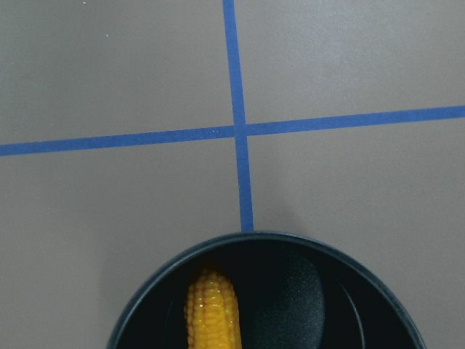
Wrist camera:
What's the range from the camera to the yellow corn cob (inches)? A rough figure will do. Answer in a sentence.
Along the camera's viewing axis, the yellow corn cob is 9 inches out.

